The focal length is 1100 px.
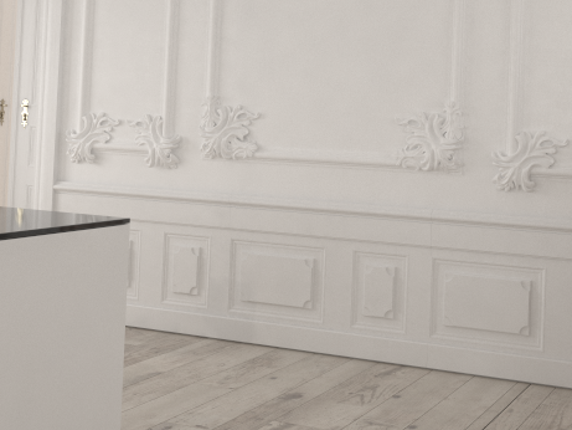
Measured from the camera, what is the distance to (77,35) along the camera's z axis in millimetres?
6572

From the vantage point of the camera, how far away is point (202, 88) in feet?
20.5

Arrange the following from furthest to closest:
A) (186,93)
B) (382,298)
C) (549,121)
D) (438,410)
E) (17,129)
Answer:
1. (17,129)
2. (186,93)
3. (382,298)
4. (549,121)
5. (438,410)

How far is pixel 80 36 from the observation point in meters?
6.57

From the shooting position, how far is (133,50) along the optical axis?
6.42 metres

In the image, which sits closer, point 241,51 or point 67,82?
point 241,51

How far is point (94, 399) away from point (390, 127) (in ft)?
8.66

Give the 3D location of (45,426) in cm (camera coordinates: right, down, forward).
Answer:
(-74, 64, 344)

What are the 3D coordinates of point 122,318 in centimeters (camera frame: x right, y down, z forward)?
(-56, 35, 379)

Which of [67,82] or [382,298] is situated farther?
[67,82]

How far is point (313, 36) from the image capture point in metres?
5.94

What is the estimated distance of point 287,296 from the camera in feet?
19.9

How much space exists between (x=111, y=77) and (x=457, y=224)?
2259 millimetres

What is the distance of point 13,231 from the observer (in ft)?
10.5

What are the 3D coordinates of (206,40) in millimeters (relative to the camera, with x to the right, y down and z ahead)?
(-455, -996, 6213)

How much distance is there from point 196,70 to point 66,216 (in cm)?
267

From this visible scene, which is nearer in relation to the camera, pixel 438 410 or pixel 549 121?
pixel 438 410

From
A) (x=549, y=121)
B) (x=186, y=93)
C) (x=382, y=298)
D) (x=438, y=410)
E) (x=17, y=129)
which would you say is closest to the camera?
(x=438, y=410)

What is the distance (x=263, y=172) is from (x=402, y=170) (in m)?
0.81

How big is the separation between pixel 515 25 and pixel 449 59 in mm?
382

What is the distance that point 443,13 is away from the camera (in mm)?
5631

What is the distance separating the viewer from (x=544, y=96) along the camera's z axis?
5.45 meters

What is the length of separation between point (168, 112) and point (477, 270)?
197cm
